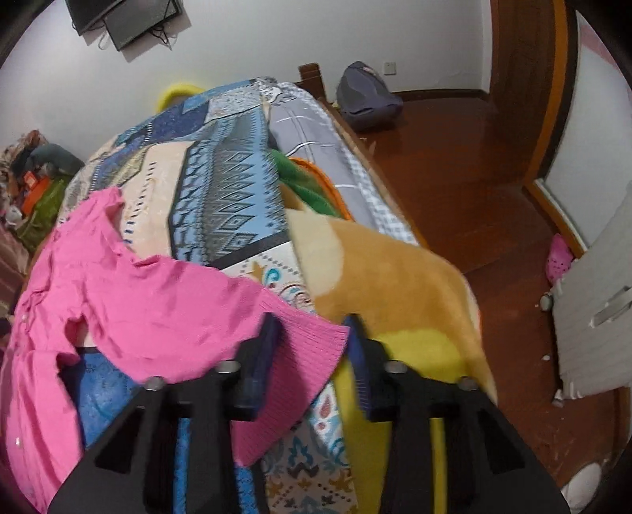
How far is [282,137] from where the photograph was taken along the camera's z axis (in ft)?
1.03

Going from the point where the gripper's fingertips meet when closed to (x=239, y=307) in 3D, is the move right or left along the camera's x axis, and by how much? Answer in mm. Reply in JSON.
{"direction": "left", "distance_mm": 37}

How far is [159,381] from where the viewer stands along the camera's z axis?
65mm

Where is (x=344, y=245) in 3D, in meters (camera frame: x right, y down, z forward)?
(0.021, -0.010, 0.145)

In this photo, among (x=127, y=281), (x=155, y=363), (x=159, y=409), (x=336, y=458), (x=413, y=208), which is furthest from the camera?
(x=413, y=208)

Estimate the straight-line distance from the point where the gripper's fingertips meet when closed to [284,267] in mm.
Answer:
36

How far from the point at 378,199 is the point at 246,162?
19.7 cm

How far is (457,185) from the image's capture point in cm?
82.7

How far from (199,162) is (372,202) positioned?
0.720ft

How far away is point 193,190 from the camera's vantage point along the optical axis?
0.19 metres

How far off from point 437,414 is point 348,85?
4.530 ft

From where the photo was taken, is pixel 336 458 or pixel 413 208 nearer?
pixel 336 458

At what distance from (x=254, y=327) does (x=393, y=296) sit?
7.7 centimetres

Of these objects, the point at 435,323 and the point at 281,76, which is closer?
the point at 435,323

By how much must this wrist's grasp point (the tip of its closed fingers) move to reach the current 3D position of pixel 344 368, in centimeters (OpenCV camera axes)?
(1.6, 1.4, -2.2)

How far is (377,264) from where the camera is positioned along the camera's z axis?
140 millimetres

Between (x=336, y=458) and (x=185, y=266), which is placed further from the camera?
(x=185, y=266)

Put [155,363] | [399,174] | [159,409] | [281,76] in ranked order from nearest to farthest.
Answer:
[159,409]
[155,363]
[399,174]
[281,76]

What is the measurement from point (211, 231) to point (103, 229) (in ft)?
0.48

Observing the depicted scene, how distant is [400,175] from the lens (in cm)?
89.8

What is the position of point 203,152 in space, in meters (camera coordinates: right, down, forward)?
(-0.109, -0.113, 0.218)

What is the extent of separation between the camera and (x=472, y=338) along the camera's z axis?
4.66 inches

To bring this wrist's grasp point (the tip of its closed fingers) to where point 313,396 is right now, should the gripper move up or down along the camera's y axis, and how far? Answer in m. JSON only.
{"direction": "down", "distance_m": 0.026}

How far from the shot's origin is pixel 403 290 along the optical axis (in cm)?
13.3

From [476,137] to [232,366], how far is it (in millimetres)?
1490

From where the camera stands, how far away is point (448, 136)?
39.60 inches

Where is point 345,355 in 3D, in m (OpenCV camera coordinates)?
(0.017, 0.044, 0.109)
